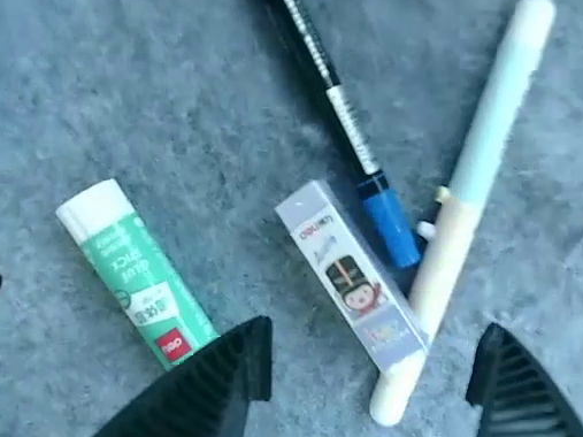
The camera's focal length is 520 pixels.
How far back from the lens is the green glue stick at (133,270)?
[1] 15.8 cm
[2] 8.5 cm
1
If I'm looking through this camera, how far away is the blue pen at (329,98)?
[1] 16.0 cm
[2] 25.2 cm
1
How far is the cream pen at (473,190) from me, looking through this camera?
[1] 16.1 cm
[2] 33.5 cm
1
How far into the scene is the small eraser box at (352,276), counting from the camera?
[1] 15.7 cm
[2] 33.3 cm
[3] 3.5 cm
[4] 7.4 cm
1
Between the cream pen at (473,190) and the green glue stick at (133,270), how far is it?
[1] 21.9 cm
[2] 10.7 cm
[3] 91.2 cm
[4] 44.7 cm
2
The spot at (568,130) closer than 30 cm to the lens?
[1] No
[2] Yes
2
Taking 10 cm as the threshold, is the spot at (9,239) beyond it from the camera?
[1] No
[2] Yes
2
